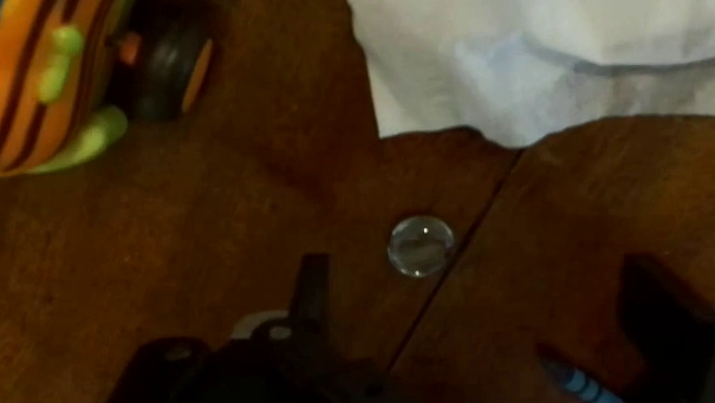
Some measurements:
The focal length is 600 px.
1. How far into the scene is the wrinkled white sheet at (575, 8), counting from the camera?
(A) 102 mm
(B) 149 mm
(B)
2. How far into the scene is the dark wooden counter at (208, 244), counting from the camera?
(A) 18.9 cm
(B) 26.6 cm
(A)
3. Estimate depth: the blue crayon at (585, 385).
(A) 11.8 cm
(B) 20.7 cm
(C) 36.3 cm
(B)
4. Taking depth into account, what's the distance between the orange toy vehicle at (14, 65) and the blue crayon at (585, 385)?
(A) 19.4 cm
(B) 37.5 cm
(A)
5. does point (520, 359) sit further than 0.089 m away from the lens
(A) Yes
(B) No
(A)
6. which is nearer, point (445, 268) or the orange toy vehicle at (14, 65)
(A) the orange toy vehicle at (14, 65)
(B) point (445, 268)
(A)
